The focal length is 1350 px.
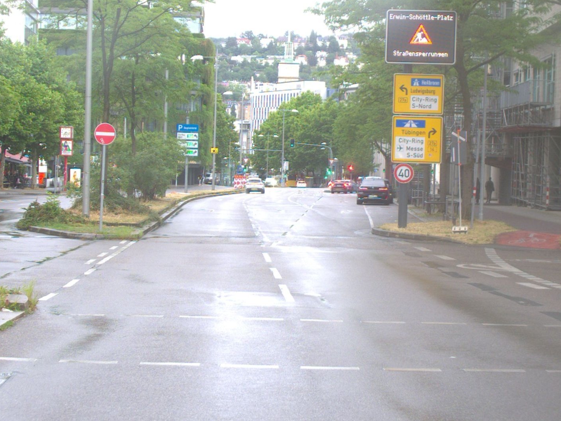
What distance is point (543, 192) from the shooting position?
80.0 metres

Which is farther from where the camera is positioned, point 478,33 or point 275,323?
point 478,33

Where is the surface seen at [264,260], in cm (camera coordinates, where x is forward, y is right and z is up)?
(2761, -33, -101)

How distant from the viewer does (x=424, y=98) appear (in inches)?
1612

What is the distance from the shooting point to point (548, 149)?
7976 centimetres

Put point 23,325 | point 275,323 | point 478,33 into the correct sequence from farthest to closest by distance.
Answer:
point 478,33 > point 275,323 > point 23,325

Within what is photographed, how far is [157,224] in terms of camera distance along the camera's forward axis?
42855 mm

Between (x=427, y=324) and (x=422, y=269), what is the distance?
1083 cm

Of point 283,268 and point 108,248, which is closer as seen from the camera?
point 283,268

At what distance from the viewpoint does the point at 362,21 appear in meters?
43.4

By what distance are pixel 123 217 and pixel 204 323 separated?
29205 mm

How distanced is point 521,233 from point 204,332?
84.3 ft

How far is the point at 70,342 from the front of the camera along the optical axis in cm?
1317

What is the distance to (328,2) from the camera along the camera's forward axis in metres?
46.3

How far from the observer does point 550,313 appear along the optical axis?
1761cm

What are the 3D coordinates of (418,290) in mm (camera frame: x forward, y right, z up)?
(20916, 2126, -1216)

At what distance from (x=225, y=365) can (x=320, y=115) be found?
2982 cm

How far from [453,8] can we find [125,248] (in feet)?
55.8

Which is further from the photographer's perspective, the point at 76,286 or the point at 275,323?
the point at 76,286

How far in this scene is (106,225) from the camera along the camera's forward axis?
132ft

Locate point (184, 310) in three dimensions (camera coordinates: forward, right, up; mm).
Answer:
(16566, -1178, -1219)

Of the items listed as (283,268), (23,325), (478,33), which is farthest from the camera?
(478,33)

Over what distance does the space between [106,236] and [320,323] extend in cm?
2155
